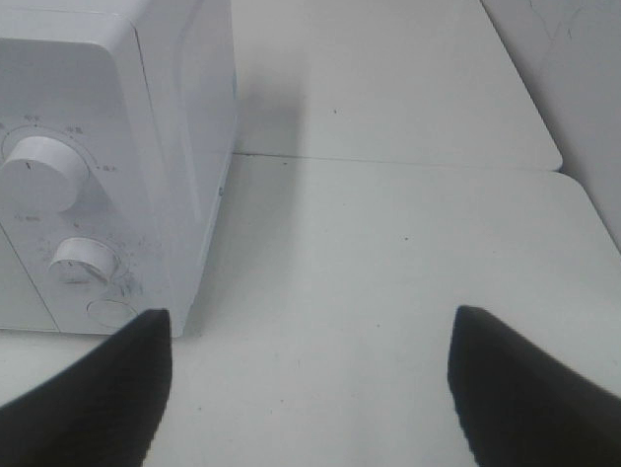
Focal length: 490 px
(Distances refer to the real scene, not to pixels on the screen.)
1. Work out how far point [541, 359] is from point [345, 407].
0.295m.
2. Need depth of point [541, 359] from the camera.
0.093m.
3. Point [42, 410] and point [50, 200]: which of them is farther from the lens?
Point [50, 200].
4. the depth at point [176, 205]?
0.328m.
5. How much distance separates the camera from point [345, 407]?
0.369m.
